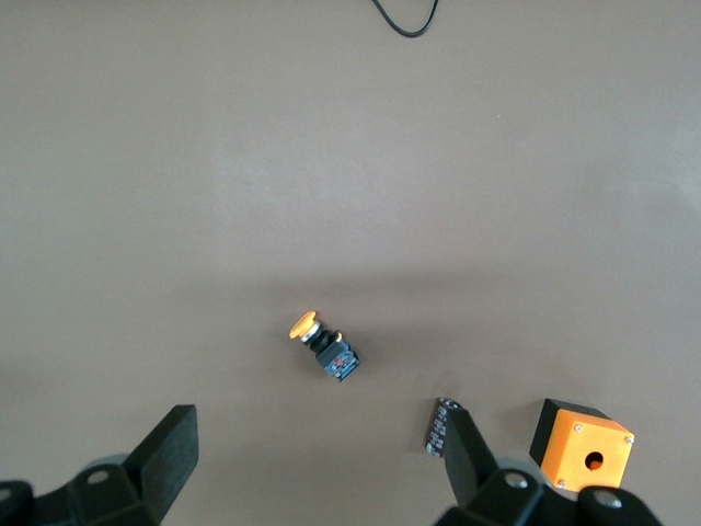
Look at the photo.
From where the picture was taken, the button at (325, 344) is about 0.472 m away.
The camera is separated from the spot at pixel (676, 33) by 0.472 m.
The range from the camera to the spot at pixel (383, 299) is 0.493 m.
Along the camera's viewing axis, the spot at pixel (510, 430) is 0.514 m out.
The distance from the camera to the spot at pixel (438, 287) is 0.494 m.
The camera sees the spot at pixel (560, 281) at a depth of 0.497 m.
